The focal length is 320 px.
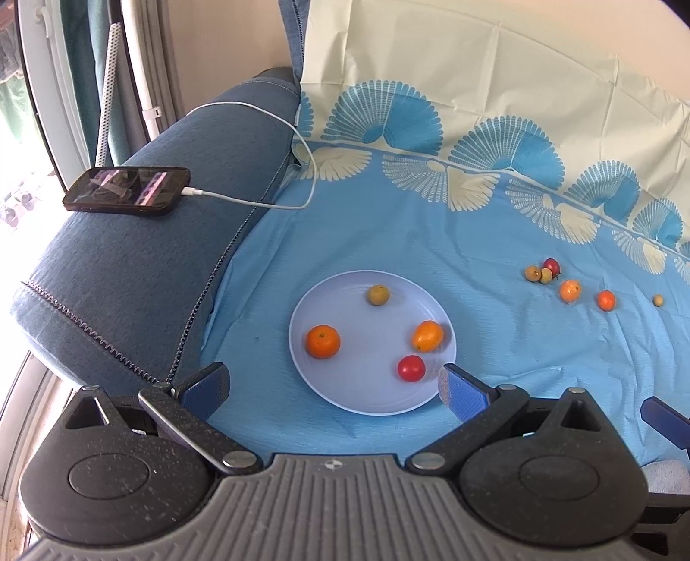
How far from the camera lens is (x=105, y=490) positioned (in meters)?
0.040

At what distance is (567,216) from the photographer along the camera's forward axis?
56.6 centimetres

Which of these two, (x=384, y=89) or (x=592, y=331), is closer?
(x=592, y=331)

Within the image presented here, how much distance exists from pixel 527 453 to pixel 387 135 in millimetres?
673

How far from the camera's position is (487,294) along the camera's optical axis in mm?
428

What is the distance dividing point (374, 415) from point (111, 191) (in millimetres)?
368

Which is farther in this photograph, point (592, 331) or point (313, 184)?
point (313, 184)

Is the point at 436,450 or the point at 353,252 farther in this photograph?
the point at 353,252

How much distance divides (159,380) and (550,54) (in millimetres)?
856

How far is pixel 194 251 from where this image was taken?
330 mm

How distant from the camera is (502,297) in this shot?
426mm

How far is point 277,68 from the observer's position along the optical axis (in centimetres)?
68.7

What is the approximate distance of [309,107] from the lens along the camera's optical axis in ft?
1.912

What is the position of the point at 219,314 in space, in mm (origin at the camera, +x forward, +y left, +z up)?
(391, 149, -33)

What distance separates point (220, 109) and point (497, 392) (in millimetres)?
551

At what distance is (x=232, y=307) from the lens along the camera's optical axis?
1.302 ft

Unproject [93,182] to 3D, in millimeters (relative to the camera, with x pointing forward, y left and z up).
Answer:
(283, 287, 126)

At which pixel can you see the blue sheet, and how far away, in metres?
[497,346], 0.377 metres
